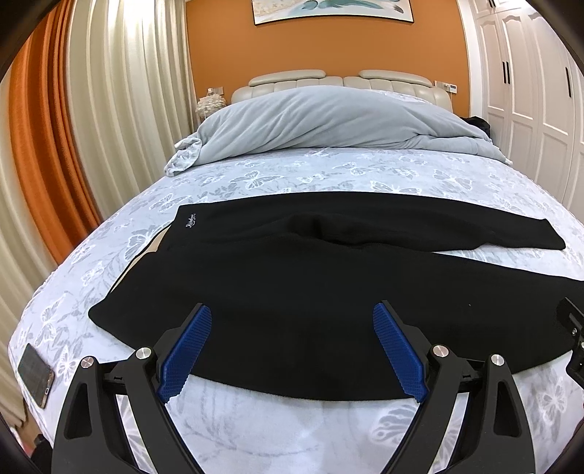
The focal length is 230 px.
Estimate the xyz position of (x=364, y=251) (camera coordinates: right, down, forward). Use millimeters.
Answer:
(97, 8, 297)

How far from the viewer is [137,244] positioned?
388 mm

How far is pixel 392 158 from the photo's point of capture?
69.9 centimetres

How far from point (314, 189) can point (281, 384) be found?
0.42 metres

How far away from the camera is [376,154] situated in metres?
0.74

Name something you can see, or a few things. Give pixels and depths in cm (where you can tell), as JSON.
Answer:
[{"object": "phone", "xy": [35, 379]}, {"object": "bed", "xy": [255, 175], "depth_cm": 64.1}, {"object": "grey duvet", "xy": [321, 120], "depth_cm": 77.3}]

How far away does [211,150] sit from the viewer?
828mm

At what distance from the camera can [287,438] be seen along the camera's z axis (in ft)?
0.42

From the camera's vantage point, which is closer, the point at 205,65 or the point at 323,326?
the point at 323,326

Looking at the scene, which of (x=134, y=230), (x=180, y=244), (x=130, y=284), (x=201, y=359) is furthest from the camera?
(x=134, y=230)

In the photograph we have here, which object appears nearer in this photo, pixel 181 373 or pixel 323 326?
pixel 181 373

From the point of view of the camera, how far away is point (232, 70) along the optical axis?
160.5cm

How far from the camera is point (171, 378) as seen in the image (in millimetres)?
65

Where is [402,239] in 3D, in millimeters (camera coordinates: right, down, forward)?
(153, -8, 291)

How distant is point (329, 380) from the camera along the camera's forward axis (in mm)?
166

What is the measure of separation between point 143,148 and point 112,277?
4.938ft

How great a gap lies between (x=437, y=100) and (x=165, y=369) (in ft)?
6.92

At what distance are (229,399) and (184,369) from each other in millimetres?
115
